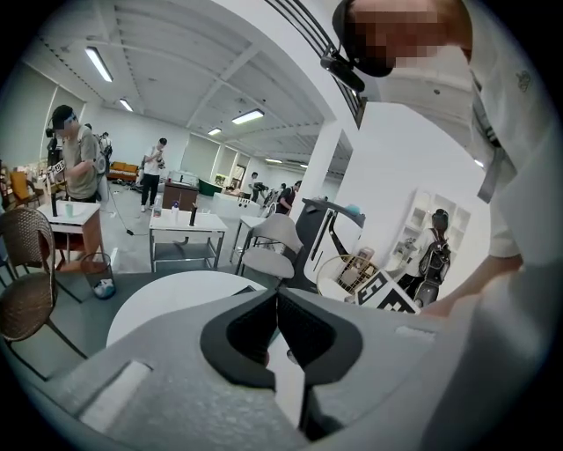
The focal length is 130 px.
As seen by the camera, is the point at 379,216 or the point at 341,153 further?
the point at 341,153

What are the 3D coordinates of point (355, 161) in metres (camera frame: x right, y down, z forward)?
(1.612, -1.287, 2.361)

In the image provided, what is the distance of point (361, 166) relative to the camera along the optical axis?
228.3 centimetres

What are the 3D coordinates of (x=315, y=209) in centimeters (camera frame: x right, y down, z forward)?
(39.8, -15.6, 136.8)

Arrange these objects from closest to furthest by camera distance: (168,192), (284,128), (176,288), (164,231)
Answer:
(176,288)
(164,231)
(168,192)
(284,128)

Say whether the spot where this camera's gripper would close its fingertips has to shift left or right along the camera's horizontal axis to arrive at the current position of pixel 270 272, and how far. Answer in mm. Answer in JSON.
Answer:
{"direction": "left", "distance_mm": 64}

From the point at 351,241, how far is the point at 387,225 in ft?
4.633

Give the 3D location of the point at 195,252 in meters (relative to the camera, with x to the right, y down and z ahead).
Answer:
(-0.893, 0.311, 1.294)

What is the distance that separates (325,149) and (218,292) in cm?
217.5

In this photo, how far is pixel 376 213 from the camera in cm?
210.3

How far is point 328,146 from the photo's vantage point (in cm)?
178.1

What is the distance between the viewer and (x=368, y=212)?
2.203 m

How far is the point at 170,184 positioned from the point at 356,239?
3.526 metres

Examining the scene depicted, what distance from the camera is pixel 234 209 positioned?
3.982 metres

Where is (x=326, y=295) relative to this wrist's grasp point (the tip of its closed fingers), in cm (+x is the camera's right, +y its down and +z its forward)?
(34.2, 45.9, 73.8)

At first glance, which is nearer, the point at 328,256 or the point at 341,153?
the point at 328,256

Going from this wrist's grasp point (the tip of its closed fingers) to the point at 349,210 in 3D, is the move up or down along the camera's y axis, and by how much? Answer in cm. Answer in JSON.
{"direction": "up", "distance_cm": 18.4}

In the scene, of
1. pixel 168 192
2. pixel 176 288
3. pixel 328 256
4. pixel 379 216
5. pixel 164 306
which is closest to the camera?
pixel 164 306

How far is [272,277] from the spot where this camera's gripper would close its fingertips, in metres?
1.639

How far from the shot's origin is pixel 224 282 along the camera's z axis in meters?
0.436

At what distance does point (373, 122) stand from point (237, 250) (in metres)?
3.750

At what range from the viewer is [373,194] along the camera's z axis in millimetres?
2148

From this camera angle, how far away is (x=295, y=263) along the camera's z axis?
1157mm

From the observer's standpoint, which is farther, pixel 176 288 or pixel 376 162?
pixel 376 162

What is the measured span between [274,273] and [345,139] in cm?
262.7

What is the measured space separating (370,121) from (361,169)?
1200 mm

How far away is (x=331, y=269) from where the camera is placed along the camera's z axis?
117.1 cm
